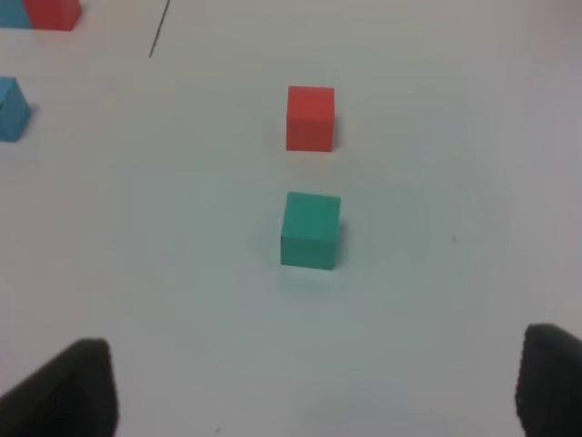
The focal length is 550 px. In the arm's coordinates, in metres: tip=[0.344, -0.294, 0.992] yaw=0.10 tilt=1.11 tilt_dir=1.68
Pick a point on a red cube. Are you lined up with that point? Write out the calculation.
Red cube: at (310, 105)
Where the gripper would land if it went straight down: below the picture
Gap right in the picture ≈ 0.020 m
Gap up in the picture ≈ 0.325 m
Picture right, in the arm's axes = (cos(yaw), sin(yaw)) = (cos(0.10), sin(0.10)) = (0.995, 0.100)
Picture up, in the arm's axes = (-sin(yaw), cos(yaw)) = (-0.100, 0.995)
Move = gap right * picture right + gap up * picture up = 0.020 * (0.995, 0.100) + 0.325 * (-0.100, 0.995) = (-0.013, 0.325) m
Goal = tip + move = (0.344, -0.294) + (-0.013, 0.325) = (0.331, 0.031) m
Length of the move = sqrt((-0.013)^2 + 0.325^2) = 0.325 m
Lined up (within 0.02 m)? 0.325 >= 0.02, so no
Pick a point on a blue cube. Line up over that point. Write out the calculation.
Blue cube: at (15, 111)
Where the gripper would land if it went straight down: below the picture
Gap right in the picture ≈ -0.233 m
Gap up in the picture ≈ 0.330 m
Picture right, in the arm's axes = (cos(yaw), sin(yaw)) = (cos(0.10), sin(0.10)) = (0.995, 0.100)
Picture up, in the arm's axes = (-sin(yaw), cos(yaw)) = (-0.100, 0.995)
Move = gap right * picture right + gap up * picture up = -0.233 * (0.995, 0.100) + 0.330 * (-0.100, 0.995) = (-0.265, 0.305) m
Goal = tip + move = (0.344, -0.294) + (-0.265, 0.305) = (0.079, 0.011) m
Length of the move = sqrt((-0.265)^2 + 0.305^2) = 0.404 m
Lined up to begin with (within 0.02 m)? 0.404 >= 0.02, so no
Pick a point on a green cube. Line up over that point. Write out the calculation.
Green cube: at (310, 236)
Where the gripper would land if it went straight down: below the picture
Gap right in the picture ≈ 0.015 m
Gap up in the picture ≈ 0.186 m
Picture right, in the arm's axes = (cos(yaw), sin(yaw)) = (cos(0.10), sin(0.10)) = (0.995, 0.100)
Picture up, in the arm's axes = (-sin(yaw), cos(yaw)) = (-0.100, 0.995)
Move = gap right * picture right + gap up * picture up = 0.015 * (0.995, 0.100) + 0.186 * (-0.100, 0.995) = (-0.004, 0.187) m
Goal = tip + move = (0.344, -0.294) + (-0.004, 0.187) = (0.340, -0.107) m
Length of the move = sqrt((-0.004)^2 + 0.187^2) = 0.187 m
Lined up to begin with (within 0.02 m)? 0.187 >= 0.02, so no
